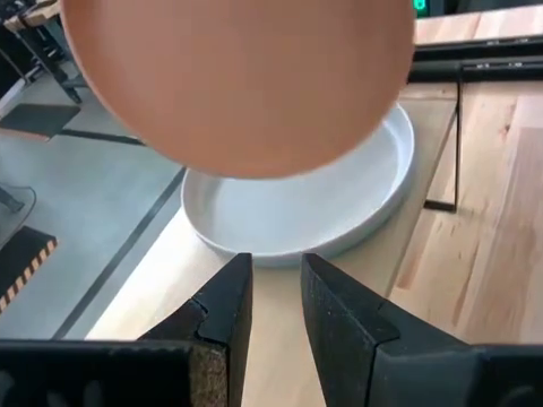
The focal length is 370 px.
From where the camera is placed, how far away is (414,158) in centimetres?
27.6

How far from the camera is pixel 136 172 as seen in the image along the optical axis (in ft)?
7.517

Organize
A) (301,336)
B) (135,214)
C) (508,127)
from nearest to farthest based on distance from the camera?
1. (301,336)
2. (508,127)
3. (135,214)

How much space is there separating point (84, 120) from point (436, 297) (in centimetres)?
336.5

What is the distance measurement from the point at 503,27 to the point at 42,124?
3.789 metres

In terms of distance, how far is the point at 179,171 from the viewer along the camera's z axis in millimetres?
2143

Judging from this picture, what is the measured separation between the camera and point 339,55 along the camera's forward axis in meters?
0.203

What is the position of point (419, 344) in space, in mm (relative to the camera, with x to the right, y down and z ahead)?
(23, 22, 59)

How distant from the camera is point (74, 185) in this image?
8.049ft

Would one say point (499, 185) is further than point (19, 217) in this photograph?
No

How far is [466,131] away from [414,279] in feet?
0.720

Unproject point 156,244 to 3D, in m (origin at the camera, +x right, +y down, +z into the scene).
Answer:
(-0.101, 0.036, 0.315)

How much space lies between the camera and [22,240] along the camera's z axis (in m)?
2.216

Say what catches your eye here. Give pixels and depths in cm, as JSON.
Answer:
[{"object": "pale plate", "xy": [313, 209], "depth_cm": 28.1}]

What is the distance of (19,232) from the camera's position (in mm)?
2284

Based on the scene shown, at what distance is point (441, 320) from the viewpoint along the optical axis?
34.2cm

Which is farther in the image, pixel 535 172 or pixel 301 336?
pixel 535 172

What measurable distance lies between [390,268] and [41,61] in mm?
3776
